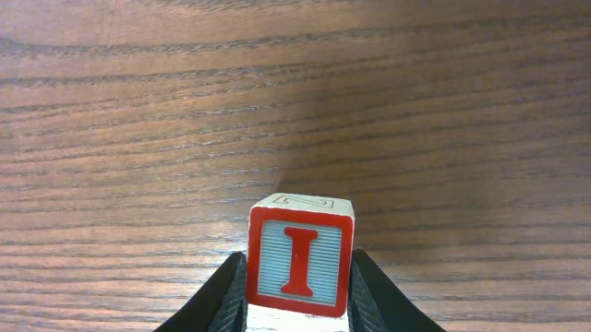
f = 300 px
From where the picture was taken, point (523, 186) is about ten centimetres away.
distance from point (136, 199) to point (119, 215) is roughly one centimetre
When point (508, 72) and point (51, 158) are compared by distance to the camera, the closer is point (508, 72).
